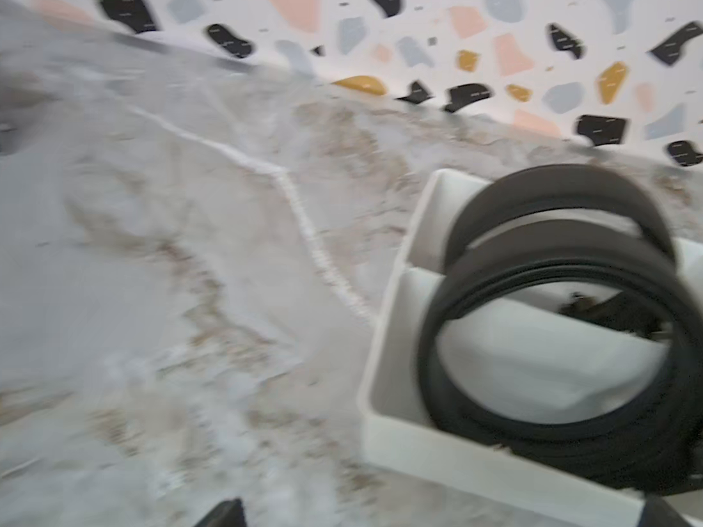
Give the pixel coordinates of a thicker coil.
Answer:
(568, 462)

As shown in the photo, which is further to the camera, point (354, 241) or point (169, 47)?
point (169, 47)

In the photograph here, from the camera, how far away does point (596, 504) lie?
0.596 ft

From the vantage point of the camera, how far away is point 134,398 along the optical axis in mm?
273

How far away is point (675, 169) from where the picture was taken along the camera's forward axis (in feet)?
1.384

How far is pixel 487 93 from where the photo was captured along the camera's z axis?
17.17 inches

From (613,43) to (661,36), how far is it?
0.137 ft

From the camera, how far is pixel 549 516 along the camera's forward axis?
22.0 centimetres

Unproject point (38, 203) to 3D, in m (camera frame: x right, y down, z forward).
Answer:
(-0.210, -0.038, 0.355)

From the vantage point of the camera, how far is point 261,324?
297mm

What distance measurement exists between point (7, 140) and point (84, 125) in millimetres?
49

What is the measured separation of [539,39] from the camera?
38.5 cm

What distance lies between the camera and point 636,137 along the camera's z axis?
16.39 inches

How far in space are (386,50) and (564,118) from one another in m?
0.197

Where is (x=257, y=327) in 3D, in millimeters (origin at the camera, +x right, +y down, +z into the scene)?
(-57, 39, 297)

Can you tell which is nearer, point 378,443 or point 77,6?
point 378,443

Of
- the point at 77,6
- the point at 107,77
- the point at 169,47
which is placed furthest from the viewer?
the point at 77,6

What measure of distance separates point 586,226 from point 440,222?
0.103m
